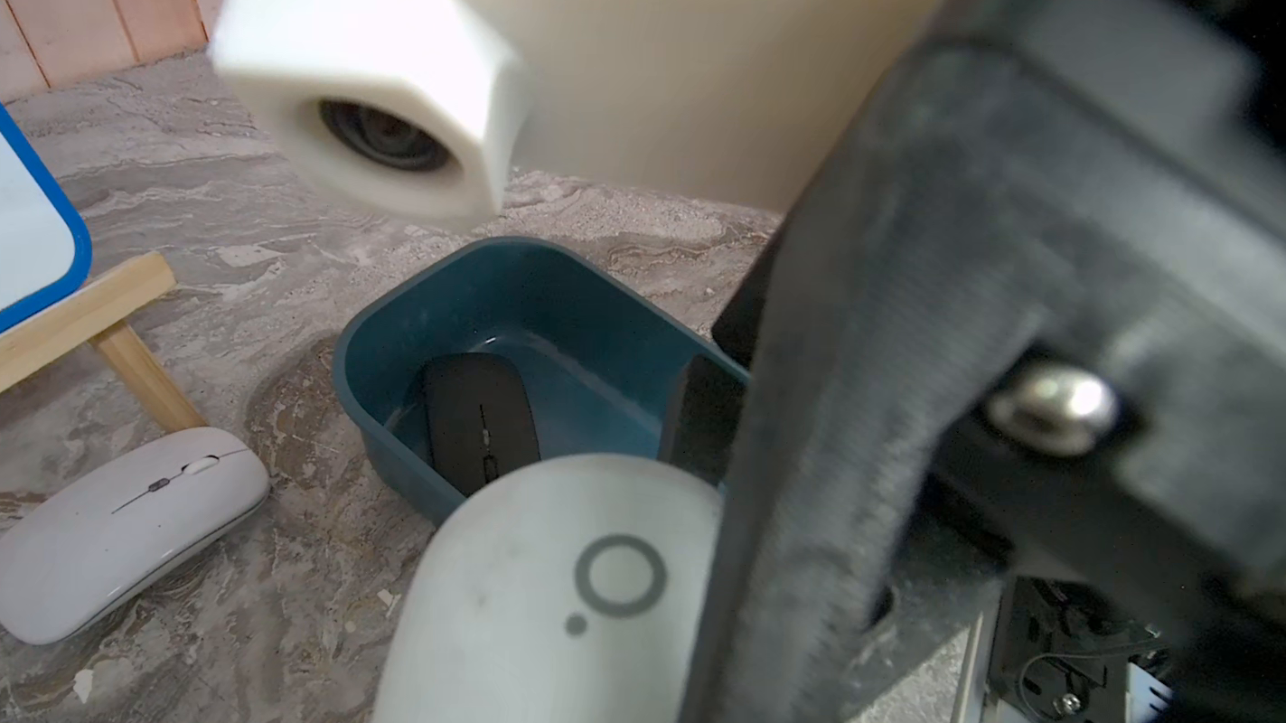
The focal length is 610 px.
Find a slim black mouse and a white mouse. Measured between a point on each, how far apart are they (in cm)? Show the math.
Slim black mouse: pixel (473, 385), depth ≈ 33.8 cm
White mouse: pixel (153, 505), depth ≈ 26.0 cm
Gap in the image plane ≈ 13.3 cm
Depth gap = 33.8 − 26.0 = 7.8 cm
Distance = √(gap in the image plane² + depth gap²) = √(13.3² + 7.8²) = 15.4 cm
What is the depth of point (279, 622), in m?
0.27
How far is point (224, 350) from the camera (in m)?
0.34
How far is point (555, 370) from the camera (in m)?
0.38
